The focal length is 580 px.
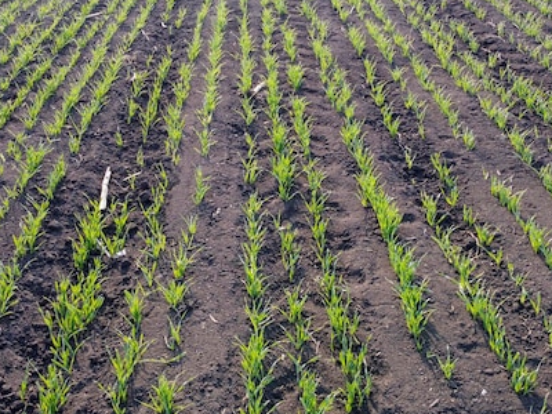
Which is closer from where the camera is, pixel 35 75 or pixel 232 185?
pixel 232 185

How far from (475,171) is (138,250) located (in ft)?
9.36

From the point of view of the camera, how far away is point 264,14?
8632 mm

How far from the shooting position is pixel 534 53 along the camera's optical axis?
22.8ft

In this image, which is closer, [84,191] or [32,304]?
[32,304]

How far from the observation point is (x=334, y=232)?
4289 millimetres

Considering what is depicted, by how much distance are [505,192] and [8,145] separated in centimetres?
439

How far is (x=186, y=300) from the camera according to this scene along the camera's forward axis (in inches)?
146

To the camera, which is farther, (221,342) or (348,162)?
(348,162)

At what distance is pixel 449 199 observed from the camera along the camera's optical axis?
4.51 m

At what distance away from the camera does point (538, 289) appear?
3640mm

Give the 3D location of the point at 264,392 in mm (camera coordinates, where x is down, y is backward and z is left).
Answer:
(1012, -3130, 63)

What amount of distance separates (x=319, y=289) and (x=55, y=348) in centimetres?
165

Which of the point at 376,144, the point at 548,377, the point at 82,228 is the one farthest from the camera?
the point at 376,144

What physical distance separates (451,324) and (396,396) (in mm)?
655

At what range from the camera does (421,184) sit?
4806 mm

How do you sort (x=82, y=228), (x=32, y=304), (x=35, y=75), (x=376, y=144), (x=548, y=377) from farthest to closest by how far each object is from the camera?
(x=35, y=75) > (x=376, y=144) > (x=82, y=228) > (x=32, y=304) > (x=548, y=377)

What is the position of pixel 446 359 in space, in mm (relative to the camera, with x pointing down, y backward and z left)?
(855, -3186, -956)

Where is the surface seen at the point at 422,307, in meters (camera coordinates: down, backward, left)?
(0.61, -3.49, -0.90)

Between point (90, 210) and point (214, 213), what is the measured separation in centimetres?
100

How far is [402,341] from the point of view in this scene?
10.9 feet

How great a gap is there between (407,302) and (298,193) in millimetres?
1539

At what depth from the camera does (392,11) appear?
347 inches
